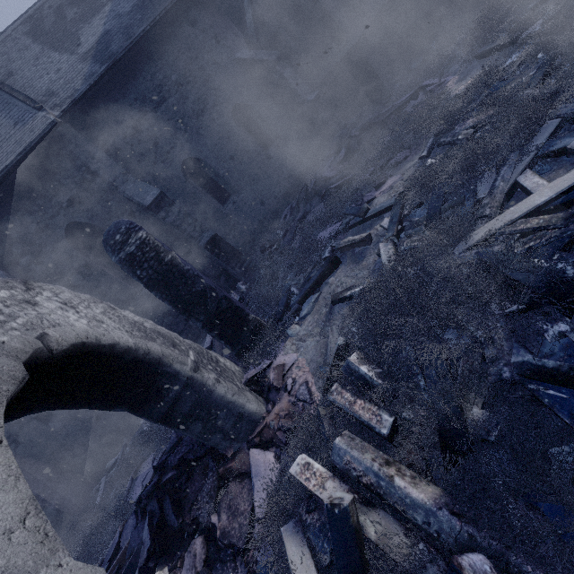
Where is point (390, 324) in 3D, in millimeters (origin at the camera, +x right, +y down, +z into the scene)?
(1211, 435, 3355)

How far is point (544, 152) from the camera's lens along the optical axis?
346cm

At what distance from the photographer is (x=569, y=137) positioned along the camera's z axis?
3.32 meters

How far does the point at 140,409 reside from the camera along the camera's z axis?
379cm

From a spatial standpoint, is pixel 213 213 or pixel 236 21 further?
pixel 236 21

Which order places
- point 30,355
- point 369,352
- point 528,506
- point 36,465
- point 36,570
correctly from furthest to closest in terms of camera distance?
point 36,465
point 369,352
point 30,355
point 528,506
point 36,570

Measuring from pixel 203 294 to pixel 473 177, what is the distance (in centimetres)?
501

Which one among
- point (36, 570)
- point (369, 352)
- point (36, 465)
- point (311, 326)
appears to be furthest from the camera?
point (36, 465)

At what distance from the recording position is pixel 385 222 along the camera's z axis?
5301 mm

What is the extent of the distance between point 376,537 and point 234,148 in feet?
37.4

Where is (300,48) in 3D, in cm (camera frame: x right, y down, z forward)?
(56, -953, 1149)

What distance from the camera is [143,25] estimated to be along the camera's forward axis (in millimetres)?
9117

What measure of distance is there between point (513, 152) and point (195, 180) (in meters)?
9.40

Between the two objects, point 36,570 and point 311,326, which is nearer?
point 36,570

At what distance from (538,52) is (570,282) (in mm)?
5317

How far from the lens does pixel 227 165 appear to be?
10656 millimetres

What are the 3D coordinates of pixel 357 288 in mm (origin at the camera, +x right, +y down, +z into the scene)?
(1087, 21, 4430)

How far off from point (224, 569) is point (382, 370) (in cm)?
294

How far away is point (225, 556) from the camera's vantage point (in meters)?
3.41

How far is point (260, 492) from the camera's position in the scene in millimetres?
3654

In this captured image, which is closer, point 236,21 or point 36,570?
point 36,570

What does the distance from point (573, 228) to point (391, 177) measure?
439 cm

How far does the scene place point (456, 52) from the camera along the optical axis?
802 cm
